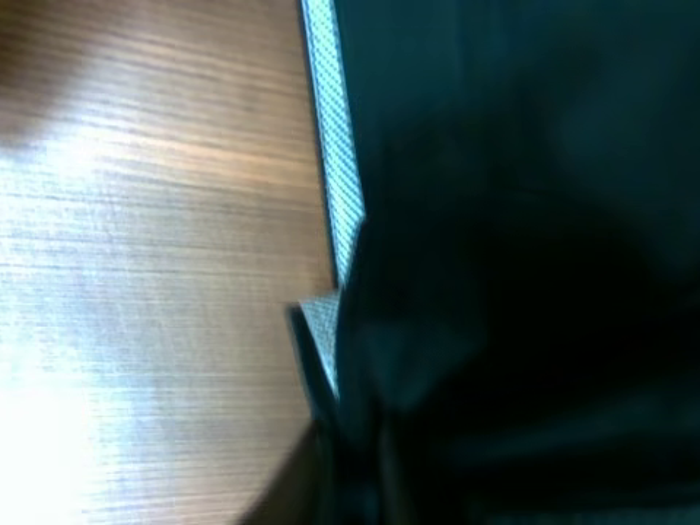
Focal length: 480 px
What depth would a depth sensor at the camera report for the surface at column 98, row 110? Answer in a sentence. The surface at column 98, row 110 sits 12.8 centimetres from the camera.
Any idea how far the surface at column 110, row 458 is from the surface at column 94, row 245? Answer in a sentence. The distance from the surface at column 110, row 458 to the surface at column 94, row 245 is 7.0 centimetres.
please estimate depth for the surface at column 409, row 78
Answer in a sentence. In this image, the depth of the surface at column 409, row 78 is roughly 14.6 centimetres.
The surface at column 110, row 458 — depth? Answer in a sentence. The distance between the lens and the surface at column 110, row 458 is 15.2 centimetres.
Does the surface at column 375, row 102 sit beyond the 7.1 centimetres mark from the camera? yes
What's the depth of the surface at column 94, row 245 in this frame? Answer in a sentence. The z-distance from the camera to the surface at column 94, row 245 is 13.6 centimetres.
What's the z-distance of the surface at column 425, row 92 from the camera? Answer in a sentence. From where the picture was taken, the surface at column 425, row 92 is about 14.8 centimetres away.
